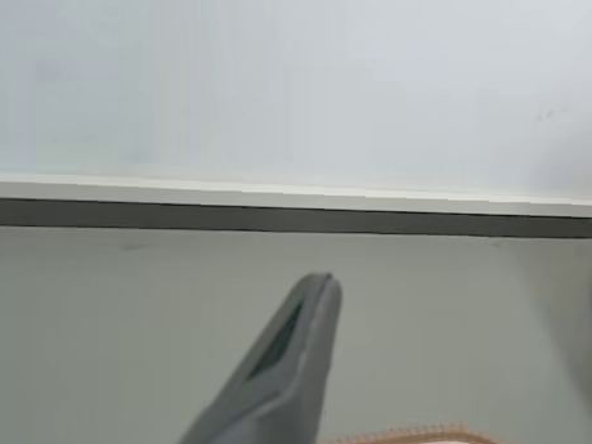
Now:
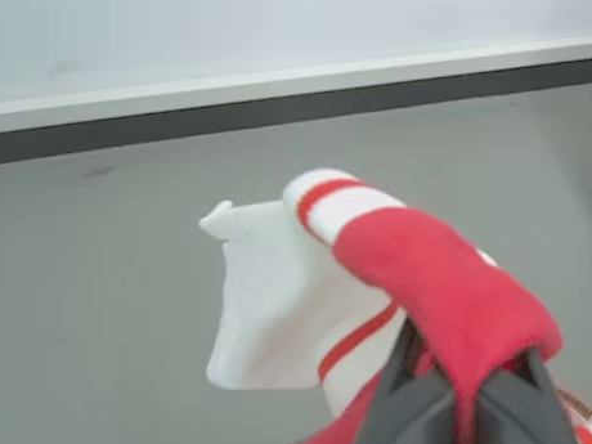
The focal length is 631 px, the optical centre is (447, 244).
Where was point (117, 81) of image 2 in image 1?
[176, 174]
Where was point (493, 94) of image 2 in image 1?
[483, 235]
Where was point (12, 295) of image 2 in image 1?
[46, 331]
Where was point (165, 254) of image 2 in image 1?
[183, 319]
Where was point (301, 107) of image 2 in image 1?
[320, 220]
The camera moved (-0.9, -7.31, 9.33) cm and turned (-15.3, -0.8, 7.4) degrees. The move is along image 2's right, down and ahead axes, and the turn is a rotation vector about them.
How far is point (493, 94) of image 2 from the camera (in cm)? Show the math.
Same point in image 1: (483, 235)
Lens distortion: small
Without the rotation = (483, 235) rotated by (15.3, 0.8, -7.4) degrees = (481, 57)
Disparity in y = 57 − 94 = -37 px
Pixels from centre = 57 − 244 = -187 px
Depth = (focal length × move down − pixels from centre × move ahead) ÷ disparity = (631 × (-7.31) − (-187) × 9.33) ÷ (-37) = (-4612.61 − (-1744.71)) ÷ (-37) = -2867.9 ÷ (-37) = 77.5 cm
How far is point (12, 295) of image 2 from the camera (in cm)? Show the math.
Same point in image 1: (46, 331)
Lens distortion: too large to triangulate
Depth ≈ 52.9 cm
